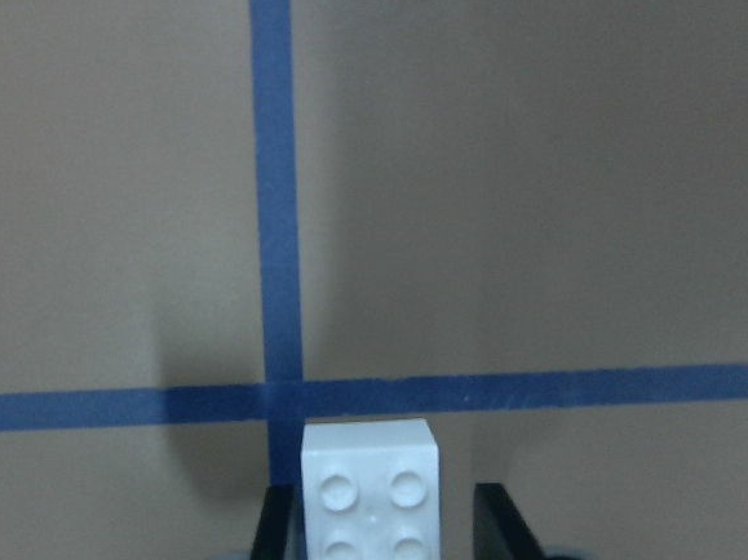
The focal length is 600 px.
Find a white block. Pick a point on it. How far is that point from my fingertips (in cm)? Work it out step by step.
Where the fingertips would meet: at (384, 518), depth ~ 16.0 cm
White block: at (370, 472), depth ~ 13.6 cm
Ahead = object depth - fingertip depth = 13.6 - 16.0 = -2.4 cm
Right of the fingertips ~ -0.5 cm
Down from the fingertips ~ -1.9 cm
Distance = sqrt(ahead**2 + right**2 + down**2) = sqrt((-2.4)**2 + (-0.5)**2 + (-1.9)**2) = 3.1 cm
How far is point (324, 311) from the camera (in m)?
0.154
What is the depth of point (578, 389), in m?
0.159
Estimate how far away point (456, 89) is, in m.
0.148
